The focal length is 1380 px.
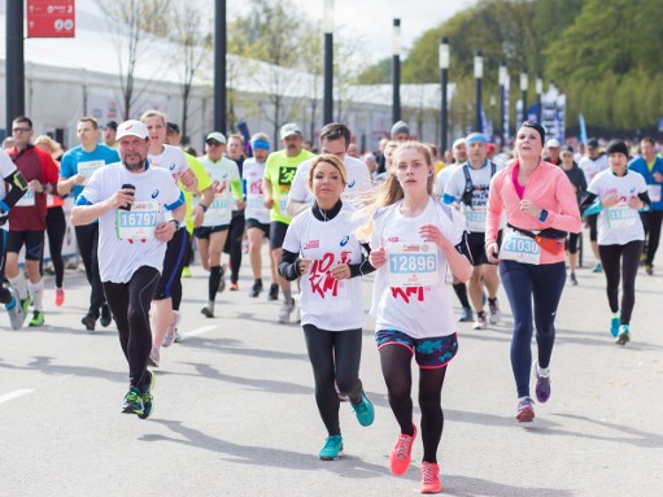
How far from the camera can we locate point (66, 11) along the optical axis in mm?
17992

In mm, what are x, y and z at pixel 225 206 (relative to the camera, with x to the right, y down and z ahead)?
(-1203, -469, 15668)

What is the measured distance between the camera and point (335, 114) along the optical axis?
179ft

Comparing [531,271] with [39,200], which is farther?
[39,200]

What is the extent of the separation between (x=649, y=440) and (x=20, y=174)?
5805 millimetres

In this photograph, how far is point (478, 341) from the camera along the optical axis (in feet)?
42.1

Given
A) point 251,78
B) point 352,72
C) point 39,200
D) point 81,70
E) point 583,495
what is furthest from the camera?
point 352,72

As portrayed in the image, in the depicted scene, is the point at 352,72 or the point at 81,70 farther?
the point at 352,72

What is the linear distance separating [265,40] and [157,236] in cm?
4759

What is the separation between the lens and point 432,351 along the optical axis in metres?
6.82

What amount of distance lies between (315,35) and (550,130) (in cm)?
1525

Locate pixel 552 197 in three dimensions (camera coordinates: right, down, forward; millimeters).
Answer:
(1437, -330, 8991)

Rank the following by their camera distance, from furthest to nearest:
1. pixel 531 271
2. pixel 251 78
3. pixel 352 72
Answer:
1. pixel 352 72
2. pixel 251 78
3. pixel 531 271

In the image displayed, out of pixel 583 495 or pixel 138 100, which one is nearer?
pixel 583 495

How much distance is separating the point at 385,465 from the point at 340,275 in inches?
43.3

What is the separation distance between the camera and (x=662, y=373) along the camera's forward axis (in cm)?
1093

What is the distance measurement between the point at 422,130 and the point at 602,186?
61.7 metres

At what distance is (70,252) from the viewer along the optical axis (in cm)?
2018

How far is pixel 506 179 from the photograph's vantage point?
9.10m

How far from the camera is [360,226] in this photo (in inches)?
293

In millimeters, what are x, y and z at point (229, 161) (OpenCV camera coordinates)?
(-1181, -1002, 15961)

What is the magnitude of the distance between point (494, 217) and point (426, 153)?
2313 millimetres

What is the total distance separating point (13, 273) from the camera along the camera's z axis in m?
12.9
